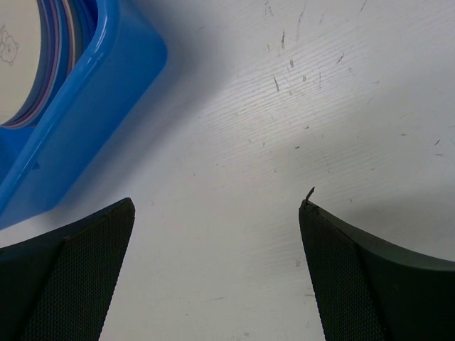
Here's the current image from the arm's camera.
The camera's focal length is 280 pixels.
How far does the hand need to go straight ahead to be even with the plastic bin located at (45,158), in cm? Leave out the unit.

11.4

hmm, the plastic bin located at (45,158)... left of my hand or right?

left

